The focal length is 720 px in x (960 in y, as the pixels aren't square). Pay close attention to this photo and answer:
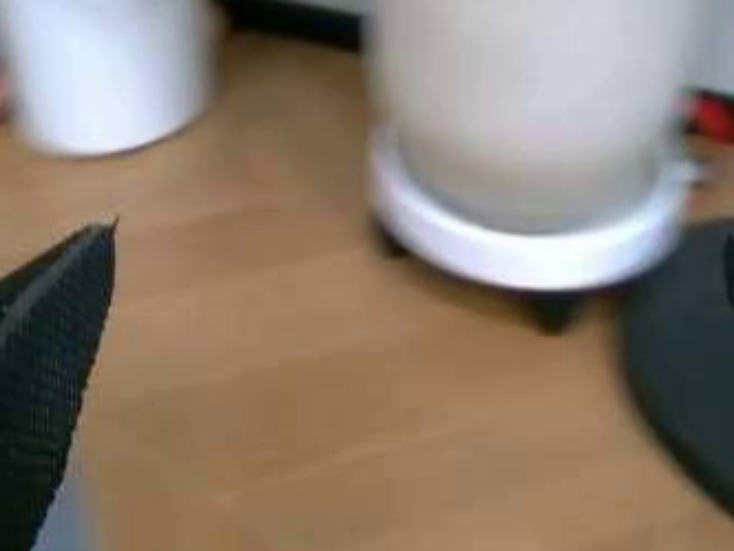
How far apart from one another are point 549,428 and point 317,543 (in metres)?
0.265

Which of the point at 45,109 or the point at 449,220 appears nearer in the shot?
the point at 449,220

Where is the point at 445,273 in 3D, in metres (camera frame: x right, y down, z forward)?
(0.105, -0.003, 0.953)

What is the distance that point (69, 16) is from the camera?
41.98 inches

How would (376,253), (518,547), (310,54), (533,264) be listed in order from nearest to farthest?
(518,547) → (533,264) → (376,253) → (310,54)

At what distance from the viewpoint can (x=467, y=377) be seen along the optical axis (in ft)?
2.703

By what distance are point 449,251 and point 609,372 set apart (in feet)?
0.679

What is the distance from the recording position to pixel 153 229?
1039 mm

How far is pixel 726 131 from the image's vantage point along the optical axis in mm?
1077

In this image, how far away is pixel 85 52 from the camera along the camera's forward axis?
3.583 feet

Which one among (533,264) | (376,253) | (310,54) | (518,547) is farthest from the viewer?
(310,54)

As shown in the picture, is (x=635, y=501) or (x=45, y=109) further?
(x=45, y=109)

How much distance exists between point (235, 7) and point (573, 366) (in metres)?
1.007

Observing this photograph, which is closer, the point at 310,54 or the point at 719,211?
the point at 719,211

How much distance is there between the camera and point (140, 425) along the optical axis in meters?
0.786

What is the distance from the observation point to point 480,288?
36.53 inches

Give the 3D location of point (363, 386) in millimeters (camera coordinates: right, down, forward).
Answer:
(-3, 93, 820)

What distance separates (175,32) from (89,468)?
24.42 inches

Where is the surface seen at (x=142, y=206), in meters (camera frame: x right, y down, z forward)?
(-0.342, -0.079, 1.076)

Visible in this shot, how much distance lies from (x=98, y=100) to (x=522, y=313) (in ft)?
2.342

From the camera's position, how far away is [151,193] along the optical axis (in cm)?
110.1

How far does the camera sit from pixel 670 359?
2.519 feet

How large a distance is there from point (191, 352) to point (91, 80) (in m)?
0.456
